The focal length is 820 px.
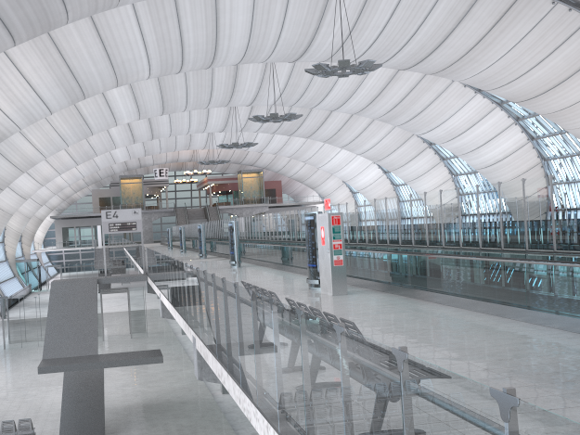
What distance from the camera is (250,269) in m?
31.1

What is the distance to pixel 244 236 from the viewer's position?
155 feet

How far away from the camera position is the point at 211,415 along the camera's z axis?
95.0 ft

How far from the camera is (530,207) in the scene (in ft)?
49.0

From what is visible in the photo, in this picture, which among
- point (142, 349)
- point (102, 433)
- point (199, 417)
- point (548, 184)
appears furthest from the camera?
point (142, 349)

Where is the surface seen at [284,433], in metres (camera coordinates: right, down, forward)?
(-0.04, 1.62, 6.16)

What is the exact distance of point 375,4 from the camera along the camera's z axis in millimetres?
45371

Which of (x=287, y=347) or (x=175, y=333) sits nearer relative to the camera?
(x=287, y=347)

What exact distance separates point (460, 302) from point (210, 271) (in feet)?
59.9

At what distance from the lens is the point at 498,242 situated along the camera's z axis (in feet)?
53.2

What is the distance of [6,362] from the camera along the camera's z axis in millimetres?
44567

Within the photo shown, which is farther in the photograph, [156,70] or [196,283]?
[156,70]

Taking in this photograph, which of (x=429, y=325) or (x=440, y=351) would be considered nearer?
(x=440, y=351)

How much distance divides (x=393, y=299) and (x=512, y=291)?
4205 mm

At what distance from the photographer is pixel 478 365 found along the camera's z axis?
8.76 m

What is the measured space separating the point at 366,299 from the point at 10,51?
30243mm

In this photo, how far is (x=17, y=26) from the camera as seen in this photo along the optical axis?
28.9m

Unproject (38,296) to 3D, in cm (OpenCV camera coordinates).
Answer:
(-1622, 509, 5283)

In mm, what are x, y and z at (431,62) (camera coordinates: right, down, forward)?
(8887, -9698, 51729)

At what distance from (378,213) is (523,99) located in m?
34.6

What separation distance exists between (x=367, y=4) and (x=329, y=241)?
30093 mm

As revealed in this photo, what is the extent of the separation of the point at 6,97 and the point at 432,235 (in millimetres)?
30807

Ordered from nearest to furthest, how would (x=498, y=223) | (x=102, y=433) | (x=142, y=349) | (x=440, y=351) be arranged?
(x=440, y=351), (x=498, y=223), (x=102, y=433), (x=142, y=349)
